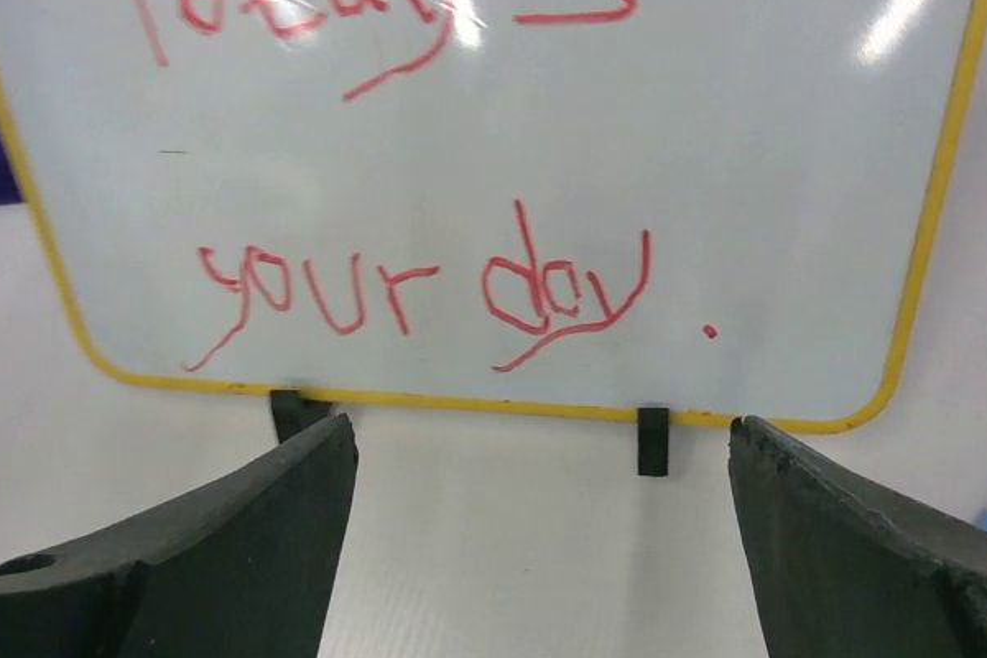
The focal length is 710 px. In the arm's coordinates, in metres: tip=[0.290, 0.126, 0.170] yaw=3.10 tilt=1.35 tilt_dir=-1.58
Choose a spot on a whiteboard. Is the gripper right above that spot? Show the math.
Whiteboard: pixel (514, 181)
Where the gripper would land: (584, 566)
Error right in the image ≈ -0.017 m
Error up in the image ≈ 0.108 m
Image right, in the arm's axes = (cos(yaw), sin(yaw)) = (cos(3.10), sin(3.10)) = (-0.999, 0.042)
Image up, in the arm's axes = (-sin(yaw), cos(yaw)) = (-0.042, -0.999)
Move = error right × image right + error up × image up = -0.017 × (-0.999, 0.042) + 0.108 × (-0.042, -0.999) = (0.012, -0.109) m
Target = tip + move = (0.290, 0.126) + (0.012, -0.109) = (0.302, 0.017) m
Length of the move = √(0.012² + (-0.109)²) = 0.110 m
Lined up (within 0.02 m)? 0.110 ≥ 0.02, so no
